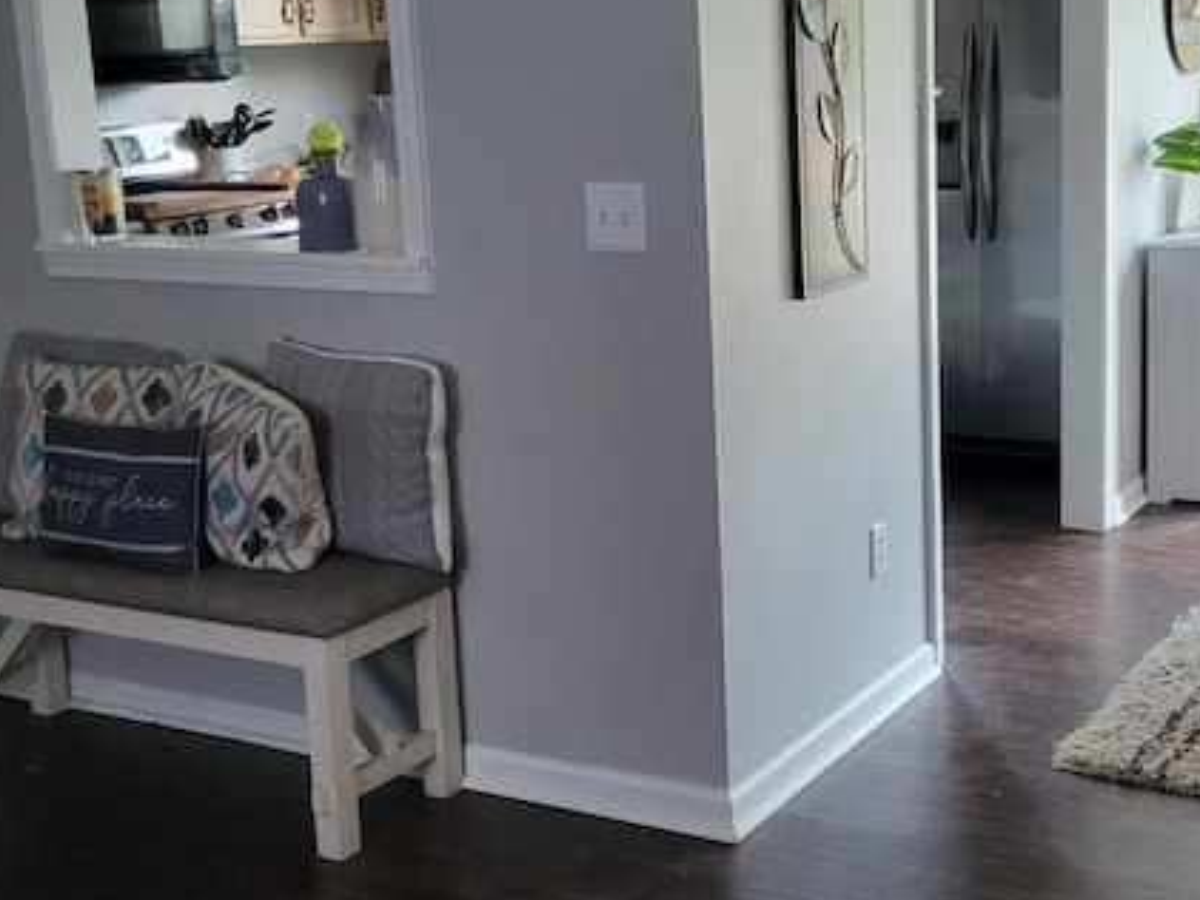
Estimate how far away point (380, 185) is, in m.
3.63
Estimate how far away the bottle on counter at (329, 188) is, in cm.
374.2
